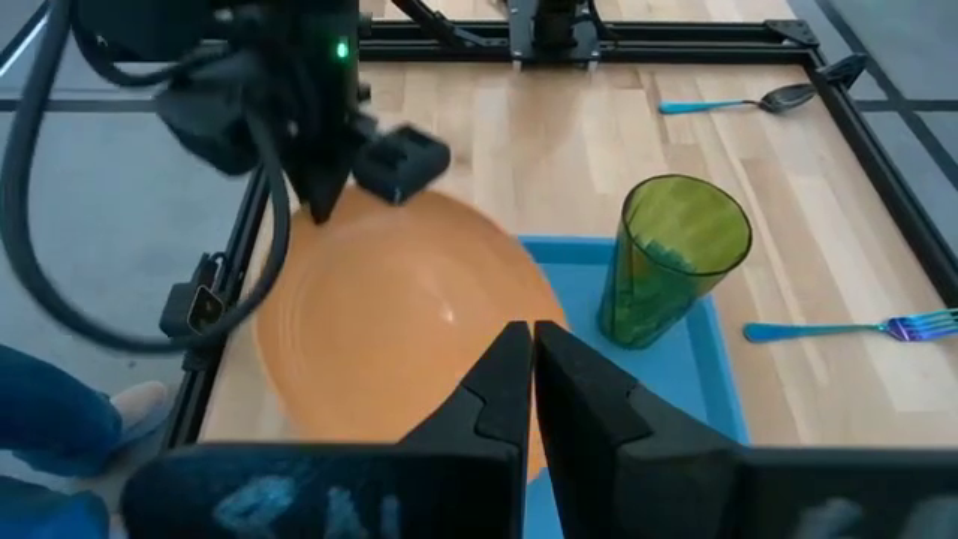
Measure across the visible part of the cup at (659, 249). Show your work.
True size ≈ 13.9 cm
Edges: (600, 305), (722, 192)
Apparent size = √((722 − 600)² + (305 − 192)²) = 166 px
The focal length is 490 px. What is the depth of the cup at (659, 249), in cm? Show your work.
Distance from the camera = focal length × true size ÷ apparent size = 490 × 13.9 ÷ 166 = 41.0 cm
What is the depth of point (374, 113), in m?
0.637
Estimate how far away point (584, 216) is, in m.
0.548
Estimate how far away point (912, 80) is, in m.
1.927
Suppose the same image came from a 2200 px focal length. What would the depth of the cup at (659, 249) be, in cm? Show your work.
Distance from the camera = focal length × true size ÷ apparent size = 2200 × 13.9 ÷ 166 = 184.2 cm
